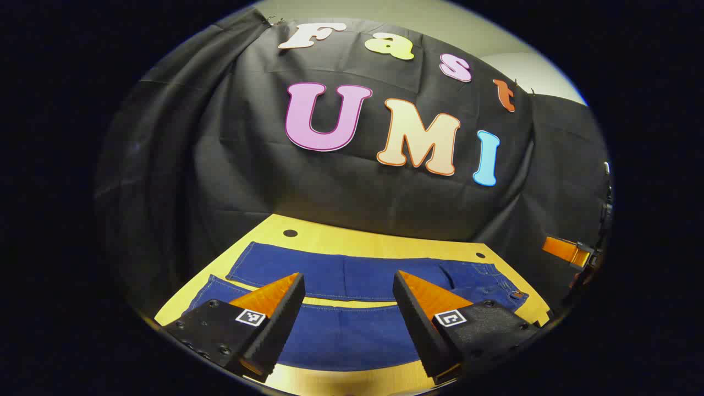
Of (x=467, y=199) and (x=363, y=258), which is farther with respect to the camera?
(x=467, y=199)

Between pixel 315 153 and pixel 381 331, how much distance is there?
61.0cm

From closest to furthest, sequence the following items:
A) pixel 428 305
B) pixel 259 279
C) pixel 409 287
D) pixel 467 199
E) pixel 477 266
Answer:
1. pixel 428 305
2. pixel 409 287
3. pixel 259 279
4. pixel 477 266
5. pixel 467 199

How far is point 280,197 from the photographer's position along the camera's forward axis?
62.9cm

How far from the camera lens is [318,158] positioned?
1.926ft

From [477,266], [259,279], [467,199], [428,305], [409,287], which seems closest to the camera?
[428,305]

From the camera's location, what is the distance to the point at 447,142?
591mm

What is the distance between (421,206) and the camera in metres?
0.68

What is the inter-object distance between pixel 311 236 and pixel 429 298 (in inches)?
22.85

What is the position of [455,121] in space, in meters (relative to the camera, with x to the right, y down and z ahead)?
(0.428, -0.375, 0.569)

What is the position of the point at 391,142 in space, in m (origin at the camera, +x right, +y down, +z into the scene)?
(0.140, -0.235, 0.584)

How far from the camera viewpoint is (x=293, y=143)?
22.05 inches

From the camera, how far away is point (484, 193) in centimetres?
66.5

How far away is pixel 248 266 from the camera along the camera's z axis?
1.284ft

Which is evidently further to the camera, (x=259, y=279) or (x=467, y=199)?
(x=467, y=199)

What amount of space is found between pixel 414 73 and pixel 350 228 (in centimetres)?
78.6

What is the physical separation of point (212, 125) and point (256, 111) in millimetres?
220

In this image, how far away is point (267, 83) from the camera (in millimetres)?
471

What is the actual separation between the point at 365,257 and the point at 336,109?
1.911 ft

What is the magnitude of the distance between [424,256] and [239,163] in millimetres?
824

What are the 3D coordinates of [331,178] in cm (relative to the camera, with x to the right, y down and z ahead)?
(-7.3, -9.1, 61.8)

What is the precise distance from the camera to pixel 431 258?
594mm

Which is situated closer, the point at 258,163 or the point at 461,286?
the point at 461,286
